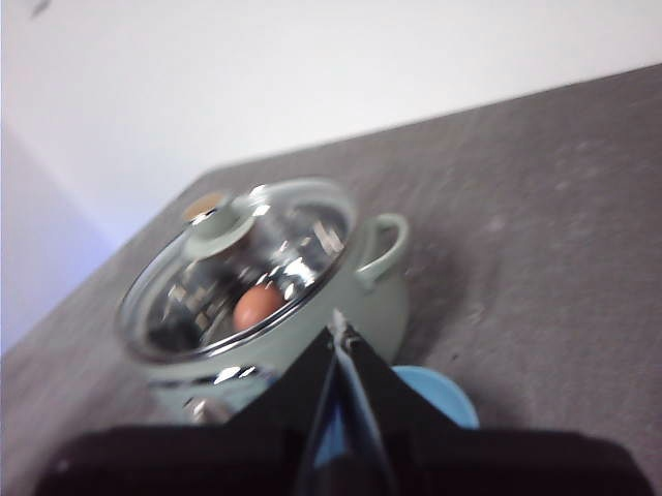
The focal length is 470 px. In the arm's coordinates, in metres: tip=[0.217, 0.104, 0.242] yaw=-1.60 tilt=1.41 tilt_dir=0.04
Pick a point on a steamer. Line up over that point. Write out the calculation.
Steamer: at (310, 309)
Where the gripper would land: below the image
Offset right in the image: about -0.061 m
Offset up in the image: about 0.160 m
Image right, in the arm's axes = (cos(yaw), sin(yaw)) = (cos(-1.60), sin(-1.60)) = (-0.029, -1.000)
Image up, in the arm's axes = (-sin(yaw), cos(yaw)) = (1.000, -0.029)
Move = offset right * image right + offset up * image up = -0.061 * (-0.029, -1.000) + 0.160 * (1.000, -0.029) = (0.162, 0.056) m
New position = tip + move = (0.217, 0.104) + (0.162, 0.056) = (0.379, 0.160) m
Length of the move = sqrt(0.162^2 + 0.056^2) = 0.171 m
Lined up already (within 0.02 m)? 0.171 >= 0.02, so no
